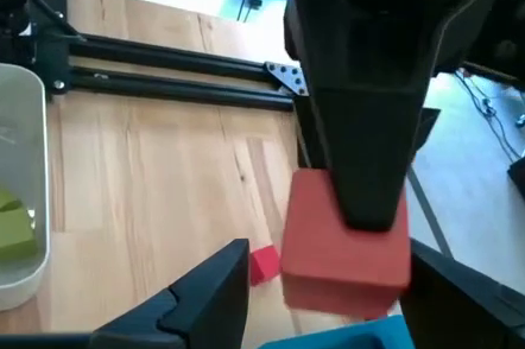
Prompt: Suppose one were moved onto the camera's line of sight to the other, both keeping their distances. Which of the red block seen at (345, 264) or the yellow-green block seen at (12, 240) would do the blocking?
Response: the red block

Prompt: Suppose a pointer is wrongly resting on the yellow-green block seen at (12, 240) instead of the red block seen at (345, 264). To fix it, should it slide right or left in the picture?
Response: right

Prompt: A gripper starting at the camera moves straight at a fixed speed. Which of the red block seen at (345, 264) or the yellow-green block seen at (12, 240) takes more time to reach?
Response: the yellow-green block

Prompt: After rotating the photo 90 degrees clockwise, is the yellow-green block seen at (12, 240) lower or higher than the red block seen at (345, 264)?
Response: higher

